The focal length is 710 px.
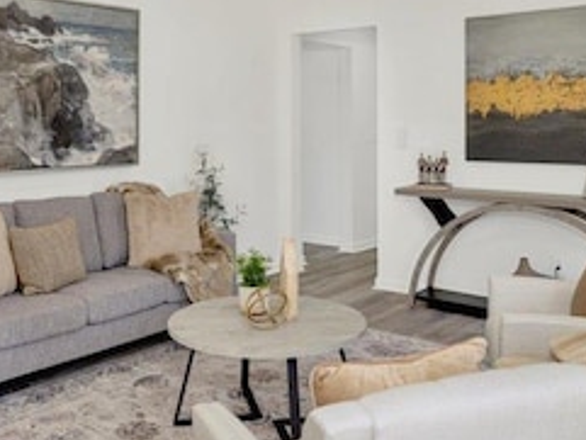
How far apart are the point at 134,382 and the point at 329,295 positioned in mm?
2159

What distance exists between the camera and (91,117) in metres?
4.48

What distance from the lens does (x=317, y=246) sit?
751 centimetres

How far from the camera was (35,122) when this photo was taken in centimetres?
414

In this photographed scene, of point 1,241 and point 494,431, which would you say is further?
point 1,241

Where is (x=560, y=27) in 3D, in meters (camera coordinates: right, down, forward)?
(1.73, -1.26, 4.64)

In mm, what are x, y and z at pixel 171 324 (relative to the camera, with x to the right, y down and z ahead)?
(-526, 433, 3102)

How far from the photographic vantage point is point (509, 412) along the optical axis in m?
1.44

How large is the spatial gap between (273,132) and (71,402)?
3.19 m

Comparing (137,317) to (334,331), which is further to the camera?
(137,317)

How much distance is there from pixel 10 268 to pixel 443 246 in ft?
9.78

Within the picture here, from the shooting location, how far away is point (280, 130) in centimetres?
609

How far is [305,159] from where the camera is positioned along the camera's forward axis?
763 cm

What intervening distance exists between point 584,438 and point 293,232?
476cm

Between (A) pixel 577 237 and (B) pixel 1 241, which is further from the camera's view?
(A) pixel 577 237

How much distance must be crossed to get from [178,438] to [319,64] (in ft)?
16.6

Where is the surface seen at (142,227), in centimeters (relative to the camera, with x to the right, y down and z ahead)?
(-93, 3, 434)

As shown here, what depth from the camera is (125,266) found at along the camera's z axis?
4352 millimetres

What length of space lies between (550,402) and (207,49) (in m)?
4.37

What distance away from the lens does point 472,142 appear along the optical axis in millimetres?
5104

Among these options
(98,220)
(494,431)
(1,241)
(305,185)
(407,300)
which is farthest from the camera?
(305,185)

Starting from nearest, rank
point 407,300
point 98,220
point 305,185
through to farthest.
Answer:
point 98,220
point 407,300
point 305,185

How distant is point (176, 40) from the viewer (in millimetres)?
5082
